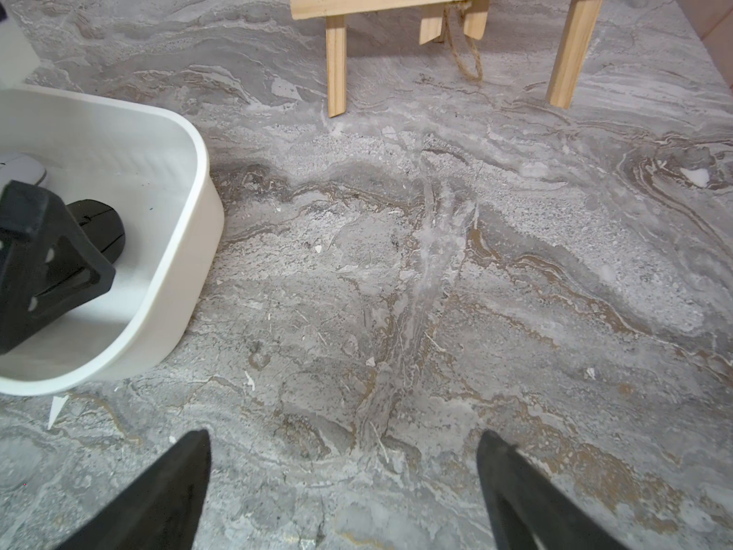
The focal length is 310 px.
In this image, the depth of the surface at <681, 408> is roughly 21.2 cm.
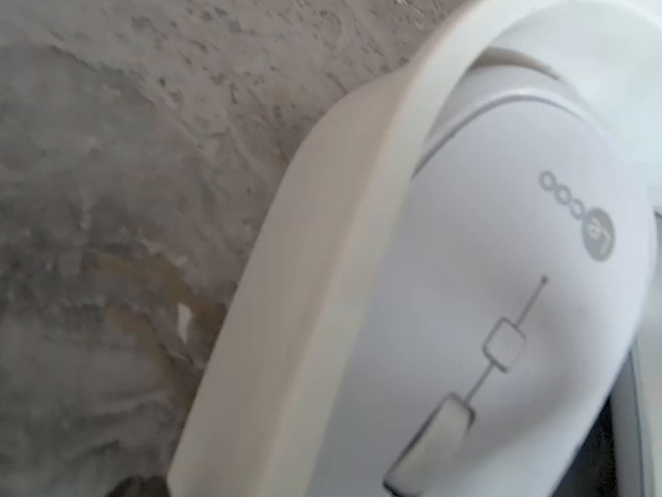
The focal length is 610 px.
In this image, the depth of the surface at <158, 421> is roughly 13.5 cm.
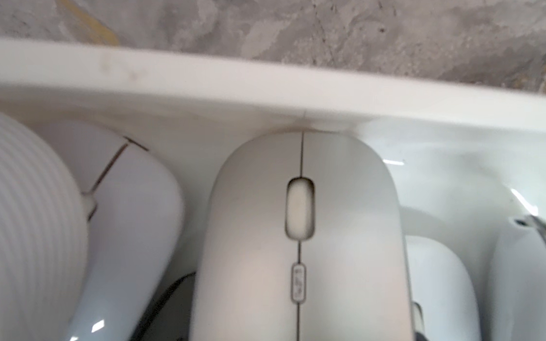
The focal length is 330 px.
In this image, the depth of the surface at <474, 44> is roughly 10.6 cm.
